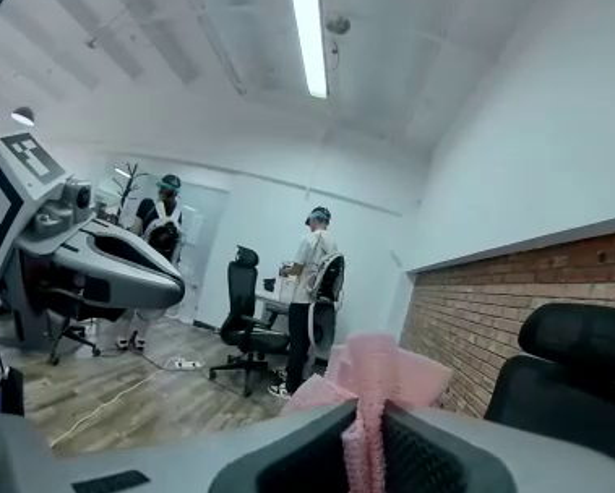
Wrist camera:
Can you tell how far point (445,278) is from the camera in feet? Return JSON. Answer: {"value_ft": 6.5}
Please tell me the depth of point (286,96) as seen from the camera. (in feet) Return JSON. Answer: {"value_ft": 12.3}
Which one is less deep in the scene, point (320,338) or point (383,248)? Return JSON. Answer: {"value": "point (320,338)"}
